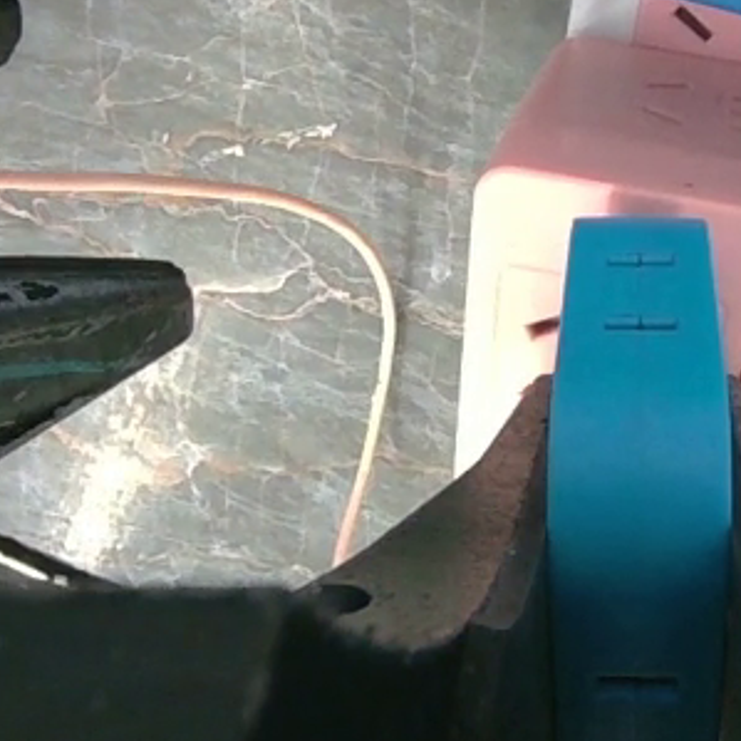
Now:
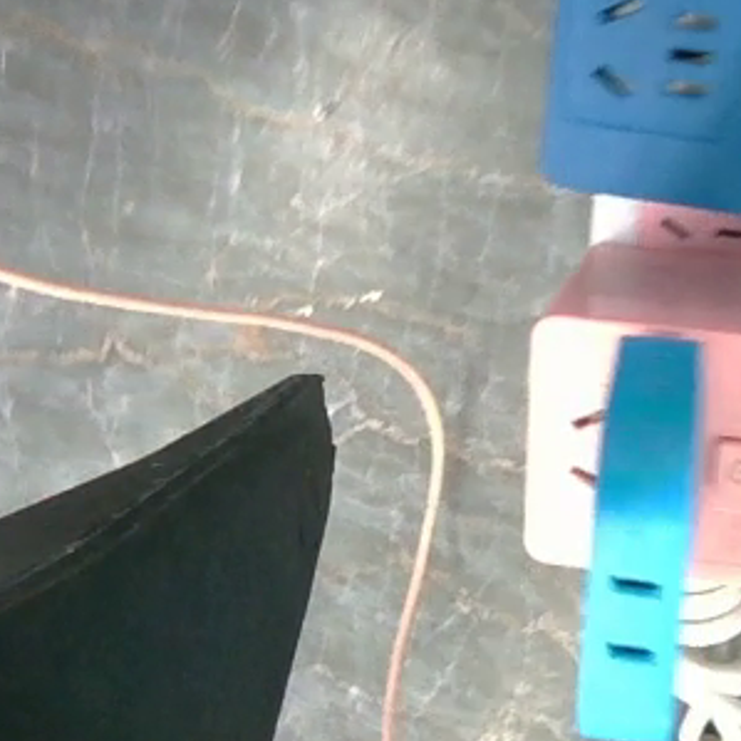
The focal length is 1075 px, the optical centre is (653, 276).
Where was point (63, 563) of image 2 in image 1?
on the gripper
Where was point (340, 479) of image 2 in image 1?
[302, 360]
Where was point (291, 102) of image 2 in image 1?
out of view
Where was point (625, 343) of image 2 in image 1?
moved
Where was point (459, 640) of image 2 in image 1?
hidden
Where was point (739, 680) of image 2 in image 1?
out of view
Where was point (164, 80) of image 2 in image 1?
out of view
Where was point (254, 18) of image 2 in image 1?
out of view
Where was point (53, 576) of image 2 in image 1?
on the gripper
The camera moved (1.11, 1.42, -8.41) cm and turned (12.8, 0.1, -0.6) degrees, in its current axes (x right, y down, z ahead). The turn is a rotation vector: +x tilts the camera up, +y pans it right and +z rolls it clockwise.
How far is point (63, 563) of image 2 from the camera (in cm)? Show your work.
Same point in image 1: it moves with the camera, so can't triangulate
Estimated depth ≈ 8.3 cm
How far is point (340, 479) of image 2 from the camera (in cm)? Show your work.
Same point in image 1: (302, 360)
Lens distortion: small
Corrected for the turn = (302, 360) rotated by (-12.8, -0.1, 0.6) degrees = (282, 606)
Parallax in y = 606 - 479 = 127 px
Pixels from centre = 606 - 276 = 330 px
Depth = (focal length × move down - pixels from centre × move ahead) / parallax = (1075 × 1.42 - 330 × (-8.41)) / 127 = (1526.5 - (-2775.3)) / 127 = 4301.8 / 127 = 33.9 cm
